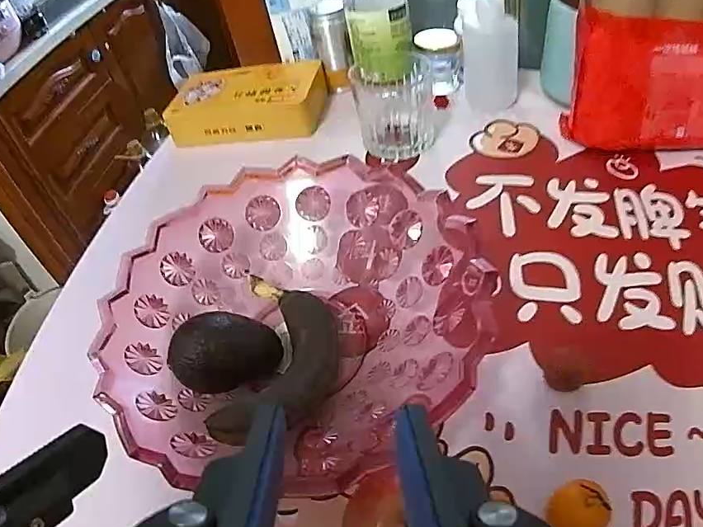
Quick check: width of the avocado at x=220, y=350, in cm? 5.4 cm.
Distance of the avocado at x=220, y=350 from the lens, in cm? 31.8 cm.
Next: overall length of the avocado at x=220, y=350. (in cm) 7.6 cm.
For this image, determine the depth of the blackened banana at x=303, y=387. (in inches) 12.6 in.
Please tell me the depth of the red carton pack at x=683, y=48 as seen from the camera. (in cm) 35.4 cm.
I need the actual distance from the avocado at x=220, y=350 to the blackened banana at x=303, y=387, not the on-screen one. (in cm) 5.8 cm.
